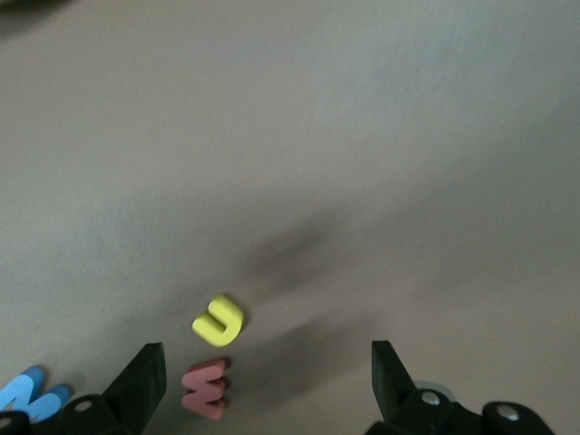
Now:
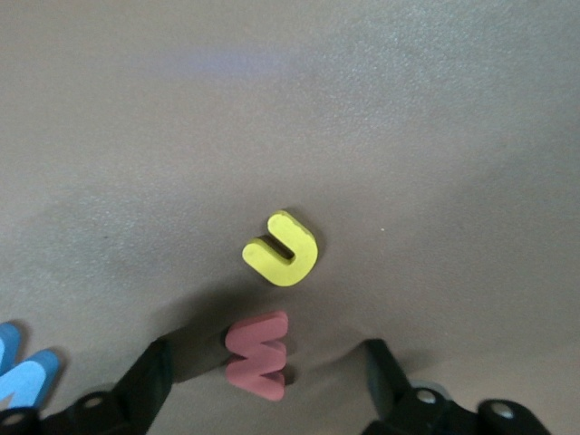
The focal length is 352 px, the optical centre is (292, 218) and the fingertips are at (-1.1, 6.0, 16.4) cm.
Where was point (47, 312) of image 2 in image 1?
[61, 356]
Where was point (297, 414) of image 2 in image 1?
[232, 428]
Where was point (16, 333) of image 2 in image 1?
[41, 374]
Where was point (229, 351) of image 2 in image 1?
[184, 387]
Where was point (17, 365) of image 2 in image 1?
[41, 396]
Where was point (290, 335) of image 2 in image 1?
[225, 377]
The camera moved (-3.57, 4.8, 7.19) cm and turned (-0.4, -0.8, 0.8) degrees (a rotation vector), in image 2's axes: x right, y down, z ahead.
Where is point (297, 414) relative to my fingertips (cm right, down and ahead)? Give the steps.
In image 1: (232, 428)
Lens distortion: small
Without the rotation = (232, 428) rotated by (0.4, 0.8, -0.8) degrees = (240, 425)
Disparity in x = 240 - 297 = -57 px
Pixels from centre = 240 - 292 = -52 px
Depth = (focal length · move right - pixels from centre · move ahead) / disparity = (352 · (-3.57) - (-52) · 7.19) / (-57) = (-1256.64 - (-373.88)) / (-57) = -882.76 / (-57) = 15.5 cm
Right of the camera = (x - centre x) · depth / focal length = (297 - 292) · 15.5 / 352 = 0.2 cm
Down from the camera = (y - centre y) · depth / focal length = (414 - 218) · 15.5 / 352 = 8.6 cm
Offset = (right, down, depth) - fingertips = (0.2, 8.6, 15.5) - (-1.1, 6.0, 16.4) = (1.3, 2.6, -0.9) cm
Between the fingers? no
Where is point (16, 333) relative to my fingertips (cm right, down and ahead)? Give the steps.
In image 1: (41, 374)
Lens distortion: small
Without the rotation = (41, 374) rotated by (0.4, 0.8, -0.8) degrees = (51, 373)
Disparity in y = 373 - 333 = 40 px
Pixels from centre = 373 - 218 = 155 px
Depth = (focal length · move down - pixels from centre · move ahead) / disparity = (352 · 4.8 - 155 · 7.19) / 40 = (1689.6 - 1114.45) / 40 = 575.15 / 40 = 14.4 cm
Right of the camera = (x - centre x) · depth / focal length = (16 - 292) · 14.4 / 352 = -11.3 cm
Down from the camera = (y - centre y) · depth / focal length = (333 - 218) · 14.4 / 352 = 4.7 cm
Offset = (right, down, depth) - fingertips = (-11.3, 4.7, 14.4) - (-1.1, 6.0, 16.4) = (-10.2, -1.3, -2.0) cm
Between the fingers? no
